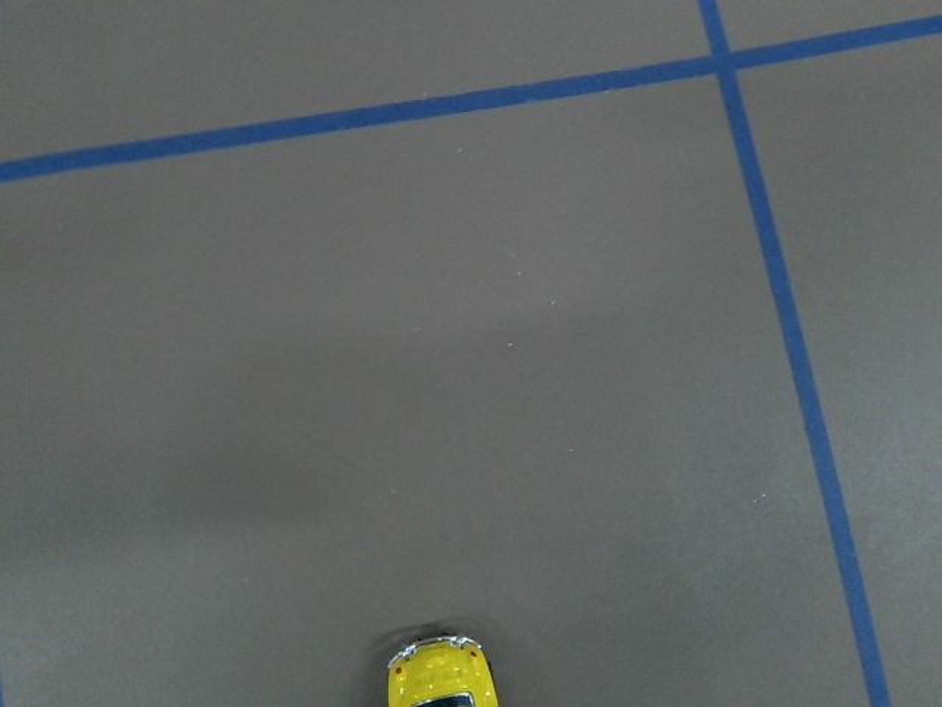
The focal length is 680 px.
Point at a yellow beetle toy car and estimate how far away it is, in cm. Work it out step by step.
Position in the image: (443, 670)
Opposite edges: (389, 670), (490, 670)
Apparent size = 490 - 389 = 101 px
Real size ≈ 4.5 cm
Depth = focal length * real size / apparent size = 680 * 4.5 / 101 = 30.3 cm
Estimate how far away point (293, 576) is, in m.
0.314
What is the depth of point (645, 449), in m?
0.328
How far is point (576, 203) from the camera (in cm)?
33.7
